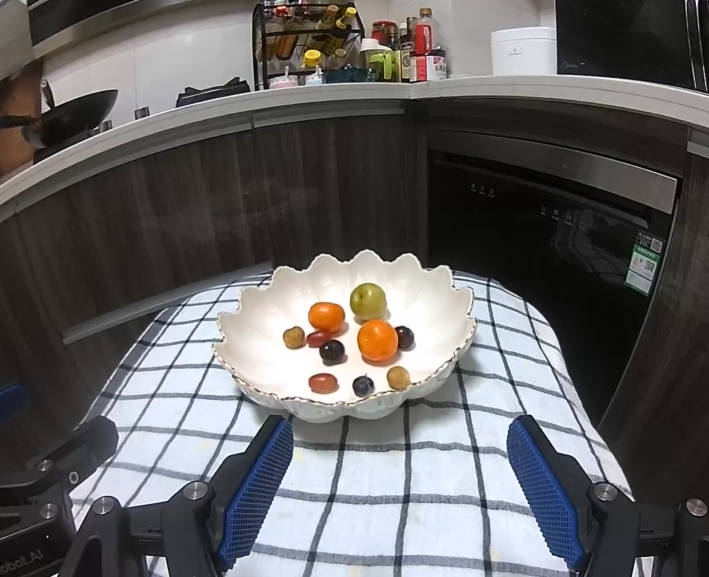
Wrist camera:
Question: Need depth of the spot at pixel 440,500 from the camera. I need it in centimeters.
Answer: Around 23.0 cm.

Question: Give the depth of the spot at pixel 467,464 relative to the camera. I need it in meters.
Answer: Somewhere near 0.255 m.

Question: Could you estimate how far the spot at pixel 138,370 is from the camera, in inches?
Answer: Estimated at 16.1 in.

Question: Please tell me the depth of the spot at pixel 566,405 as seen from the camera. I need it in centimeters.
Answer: About 28.6 cm.

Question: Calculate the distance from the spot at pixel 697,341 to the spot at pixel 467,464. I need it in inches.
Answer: They're about 14.5 in apart.

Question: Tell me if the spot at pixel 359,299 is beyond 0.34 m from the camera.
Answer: Yes.

